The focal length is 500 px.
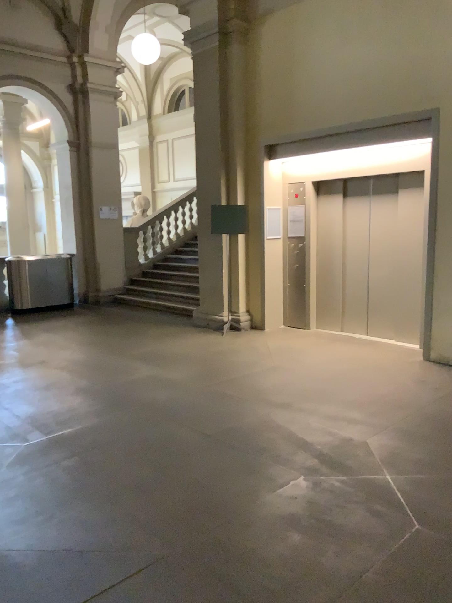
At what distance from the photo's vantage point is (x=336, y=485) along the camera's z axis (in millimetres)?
2939

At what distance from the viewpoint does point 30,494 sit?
2875mm

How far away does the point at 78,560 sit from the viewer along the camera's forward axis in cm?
232

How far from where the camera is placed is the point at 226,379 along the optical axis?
195 inches

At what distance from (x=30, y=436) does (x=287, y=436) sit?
1871mm

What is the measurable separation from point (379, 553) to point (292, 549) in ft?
1.32

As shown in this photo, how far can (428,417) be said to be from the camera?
12.7ft

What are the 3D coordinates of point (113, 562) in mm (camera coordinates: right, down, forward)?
(-514, 1229, 2301)

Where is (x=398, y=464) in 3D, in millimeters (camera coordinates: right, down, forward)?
(1091, 1068, 3168)

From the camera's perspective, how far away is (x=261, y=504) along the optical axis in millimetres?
2754

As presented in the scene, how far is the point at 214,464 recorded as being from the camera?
322 centimetres

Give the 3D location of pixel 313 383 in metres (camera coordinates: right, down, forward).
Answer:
(0.83, 0.84, 4.72)

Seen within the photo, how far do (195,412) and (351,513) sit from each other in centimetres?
173

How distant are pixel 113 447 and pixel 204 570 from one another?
141 cm

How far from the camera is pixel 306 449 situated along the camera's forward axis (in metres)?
3.40

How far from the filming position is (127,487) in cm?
294
